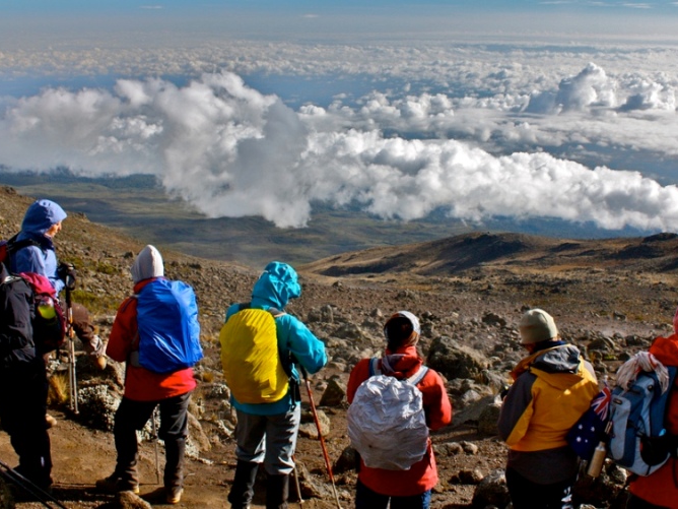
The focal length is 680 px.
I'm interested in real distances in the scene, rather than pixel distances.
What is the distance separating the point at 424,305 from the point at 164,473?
21.9m

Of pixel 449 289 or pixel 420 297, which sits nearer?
pixel 420 297

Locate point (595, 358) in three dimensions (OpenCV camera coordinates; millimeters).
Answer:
(6294, 2544, 16522)

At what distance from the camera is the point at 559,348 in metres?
4.54

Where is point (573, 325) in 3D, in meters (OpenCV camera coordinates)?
(8.67, 2.62, 24.83)

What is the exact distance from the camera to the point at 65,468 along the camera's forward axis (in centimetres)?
640

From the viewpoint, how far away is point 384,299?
28004 mm

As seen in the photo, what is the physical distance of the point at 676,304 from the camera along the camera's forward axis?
103ft

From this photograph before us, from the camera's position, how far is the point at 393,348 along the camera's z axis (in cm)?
487

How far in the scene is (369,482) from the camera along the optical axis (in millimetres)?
4848

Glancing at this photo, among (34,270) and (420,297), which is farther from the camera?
(420,297)

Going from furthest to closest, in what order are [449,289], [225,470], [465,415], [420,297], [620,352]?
1. [449,289]
2. [420,297]
3. [620,352]
4. [465,415]
5. [225,470]

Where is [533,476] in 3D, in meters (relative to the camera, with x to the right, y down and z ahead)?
(1.37, 1.57, 4.75)

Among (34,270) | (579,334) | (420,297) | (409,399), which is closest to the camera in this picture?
(409,399)

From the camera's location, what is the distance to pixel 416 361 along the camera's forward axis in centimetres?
480

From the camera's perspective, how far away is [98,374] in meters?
8.55

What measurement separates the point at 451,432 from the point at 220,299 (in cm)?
1736

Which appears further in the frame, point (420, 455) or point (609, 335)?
point (609, 335)

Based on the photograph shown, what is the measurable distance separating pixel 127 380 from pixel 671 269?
66.1 metres

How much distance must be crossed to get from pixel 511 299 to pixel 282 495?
2896cm

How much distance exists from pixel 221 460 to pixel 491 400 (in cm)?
390

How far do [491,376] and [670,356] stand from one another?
8245 mm

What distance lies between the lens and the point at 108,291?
22505 mm
